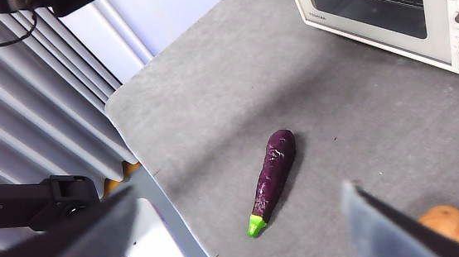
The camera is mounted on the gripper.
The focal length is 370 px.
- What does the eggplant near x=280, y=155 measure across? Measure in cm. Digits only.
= 3.6
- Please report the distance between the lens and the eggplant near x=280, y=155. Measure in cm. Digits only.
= 55.1
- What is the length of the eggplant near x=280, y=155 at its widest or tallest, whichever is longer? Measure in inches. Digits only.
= 6.0
